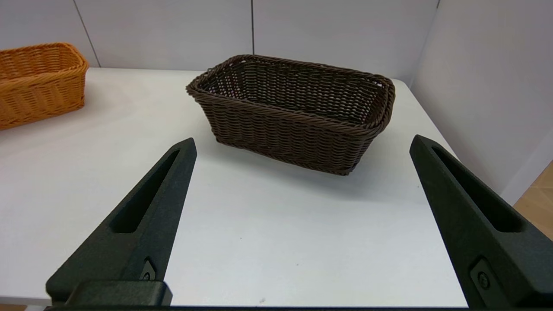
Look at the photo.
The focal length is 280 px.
**which way does the orange-tan basket at (31, 64) need to move to get to the dark brown basket at (296, 123)? left or right?
1) right
2) left**
1) right

**Camera-relative depth: does the orange-tan basket at (31, 64) move closer or farther to get to the dark brown basket at (296, 123)?
1) farther
2) closer**
2) closer

**Moving the orange-tan basket at (31, 64) toward the dark brown basket at (296, 123): up or down, as seen in the picture?
1) up
2) down**
2) down

